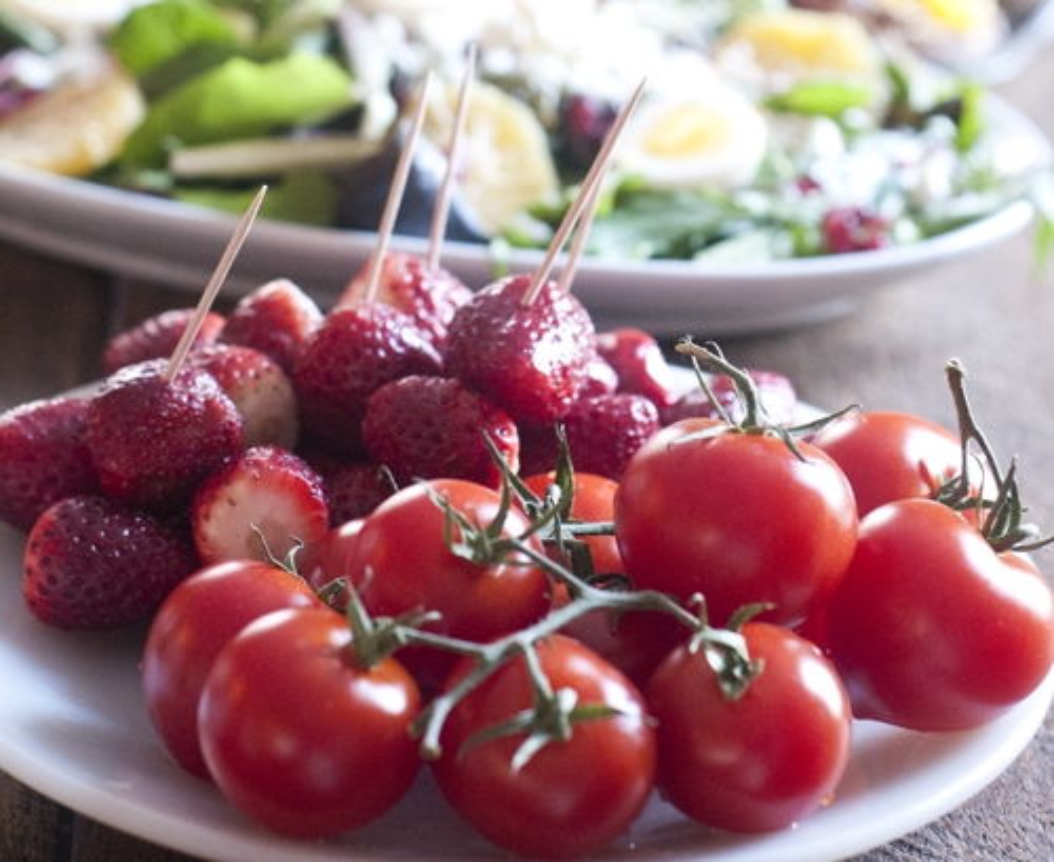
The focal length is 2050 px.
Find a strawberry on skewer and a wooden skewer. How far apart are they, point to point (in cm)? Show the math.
Strawberry on skewer: pixel (530, 327), depth ≈ 39.4 cm
Wooden skewer: pixel (397, 194), depth ≈ 42.8 cm
Gap in the image plane ≈ 4.0 cm
Depth gap = 42.8 - 39.4 = 3.4 cm
Total distance = √(gap in the image plane² + depth gap²) = √(4.0² + 3.4²) = 5.2 cm
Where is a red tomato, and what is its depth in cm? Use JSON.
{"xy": [734, 521], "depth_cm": 33.7}
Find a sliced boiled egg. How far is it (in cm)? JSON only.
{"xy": [694, 140], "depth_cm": 72.6}
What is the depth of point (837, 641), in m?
0.359
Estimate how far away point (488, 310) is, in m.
0.398
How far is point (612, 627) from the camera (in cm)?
33.7
